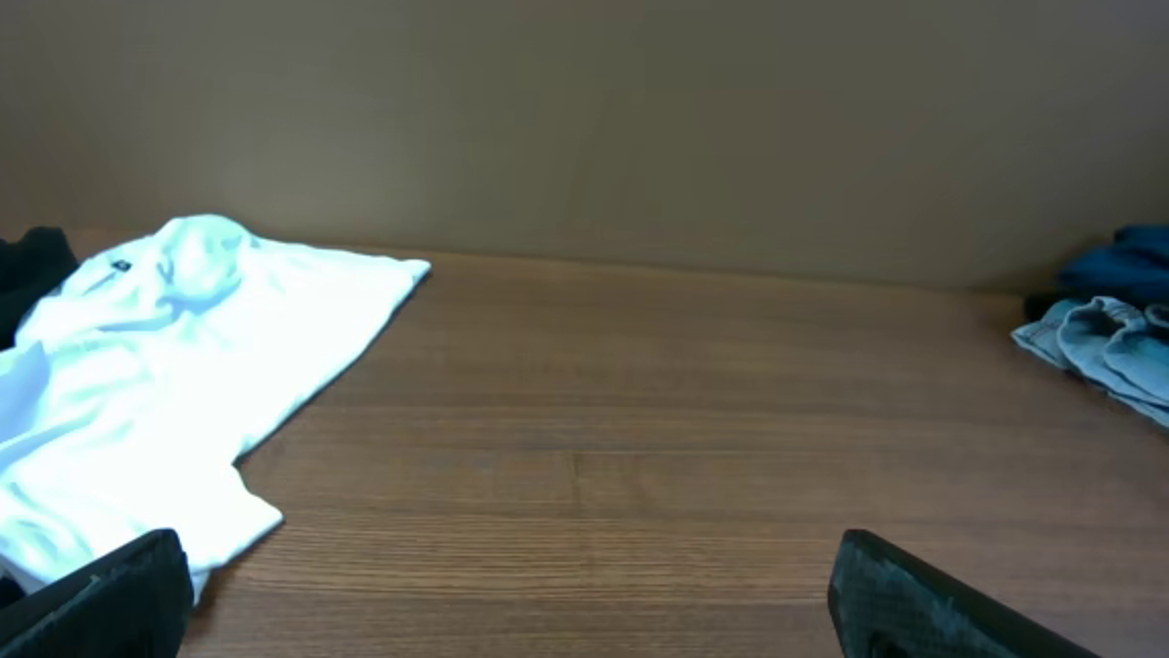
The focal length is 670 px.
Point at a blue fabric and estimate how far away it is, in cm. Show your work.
Pixel: (1098, 338)
Endpoints: (1090, 380), (1131, 305)
Size in the image = sqrt((1131 - 1090)^2 + (380 - 305)^2) = 85 px
Physical size ≈ 6.7 cm
Depth = focal length * physical size / size in the image = 670 * 6.7 / 85 = 52.8 cm
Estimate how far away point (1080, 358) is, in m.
0.540
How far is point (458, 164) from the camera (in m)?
0.581
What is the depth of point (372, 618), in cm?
28.3
